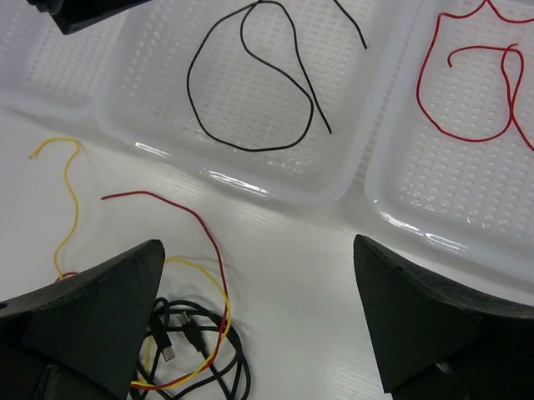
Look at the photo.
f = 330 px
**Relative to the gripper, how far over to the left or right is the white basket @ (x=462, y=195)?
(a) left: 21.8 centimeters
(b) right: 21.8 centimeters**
b

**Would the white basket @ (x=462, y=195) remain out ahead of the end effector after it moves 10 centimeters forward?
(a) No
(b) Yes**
b

